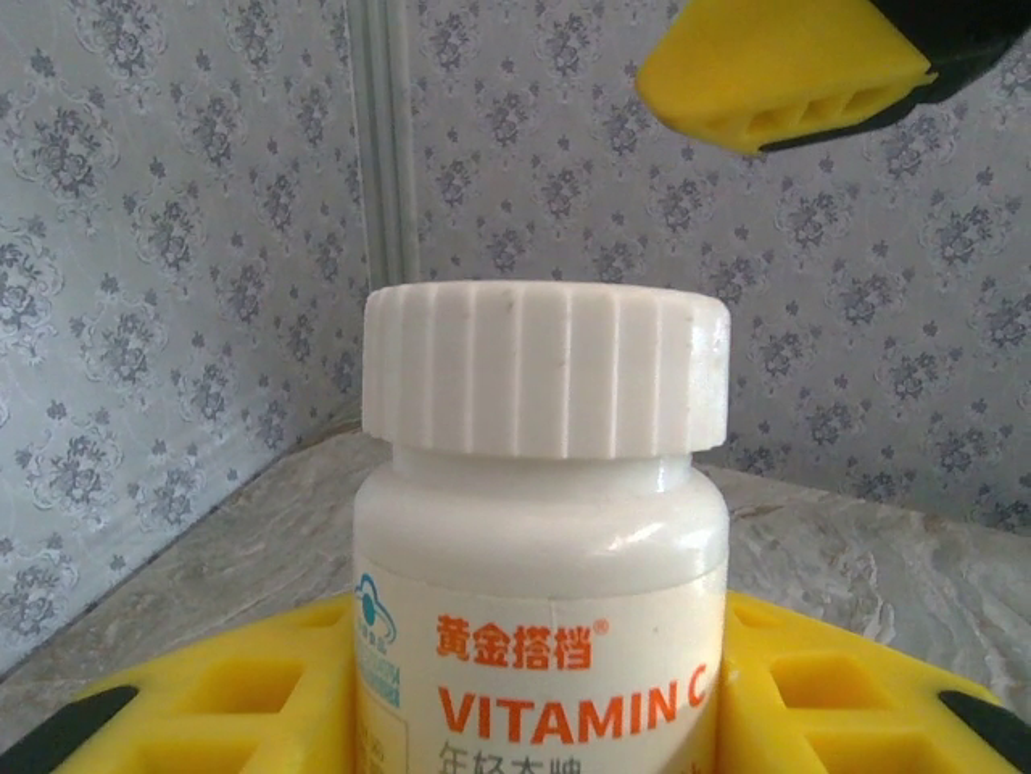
grip width for the cap: 1.5 centimeters
the cap length estimate: 3.7 centimeters
estimated 3D distance, the cap seen at (495, 370) to the white plastic vitamin bottle seen at (542, 531): 1.5 centimeters
the cap observed depth: 5.5 centimeters
